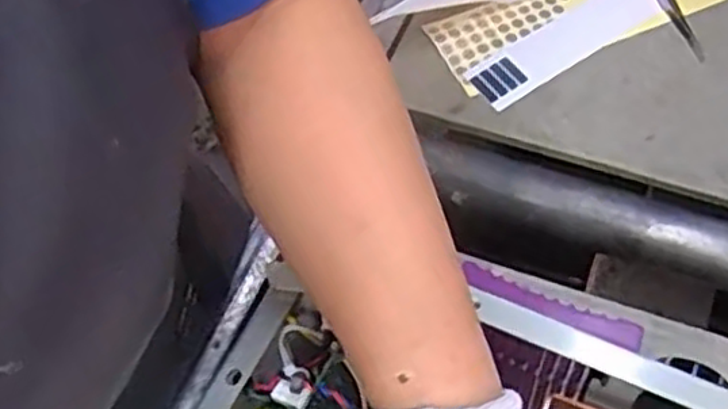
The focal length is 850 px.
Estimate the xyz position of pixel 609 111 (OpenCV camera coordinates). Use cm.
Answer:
(18.5, -7.0, 62.7)

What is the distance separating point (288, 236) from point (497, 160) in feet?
1.055

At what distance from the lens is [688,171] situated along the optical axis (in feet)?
1.952

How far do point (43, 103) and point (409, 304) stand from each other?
0.144 meters

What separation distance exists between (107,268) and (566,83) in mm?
458

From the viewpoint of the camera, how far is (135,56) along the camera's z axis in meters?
0.267

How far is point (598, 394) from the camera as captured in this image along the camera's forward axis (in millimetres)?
413

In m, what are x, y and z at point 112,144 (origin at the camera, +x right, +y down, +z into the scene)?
(-0.073, -0.018, 0.256)

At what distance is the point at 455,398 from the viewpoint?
30.8 centimetres

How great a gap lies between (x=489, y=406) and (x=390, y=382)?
0.122 feet

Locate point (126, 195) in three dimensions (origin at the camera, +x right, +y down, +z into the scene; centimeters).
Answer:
(-7.1, -0.3, 26.5)

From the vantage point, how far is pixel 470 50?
2.206 ft

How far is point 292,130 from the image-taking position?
32.6 cm

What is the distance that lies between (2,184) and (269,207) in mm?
130

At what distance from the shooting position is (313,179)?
32.5 cm

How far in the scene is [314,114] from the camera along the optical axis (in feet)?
1.048

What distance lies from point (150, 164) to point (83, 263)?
0.037m

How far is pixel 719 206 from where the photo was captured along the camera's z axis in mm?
587
